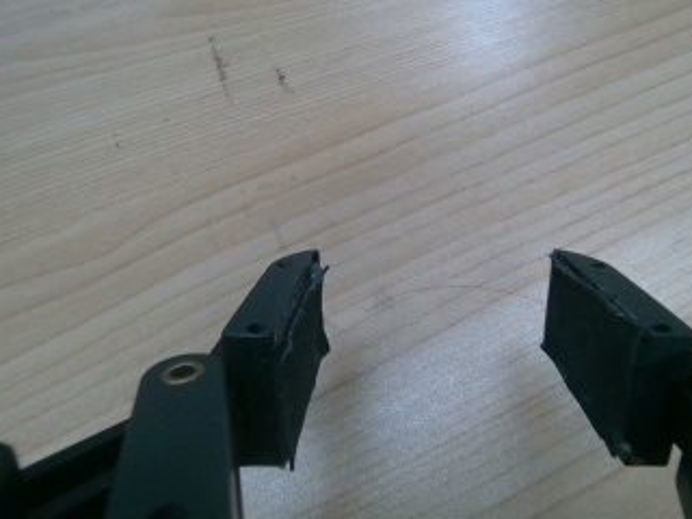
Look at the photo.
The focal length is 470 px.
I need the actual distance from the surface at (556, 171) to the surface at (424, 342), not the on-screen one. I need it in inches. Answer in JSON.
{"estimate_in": 2.8}

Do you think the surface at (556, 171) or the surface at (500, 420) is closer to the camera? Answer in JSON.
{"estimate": "surface at (500, 420)"}

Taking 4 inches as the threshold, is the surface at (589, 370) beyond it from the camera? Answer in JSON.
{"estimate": false}

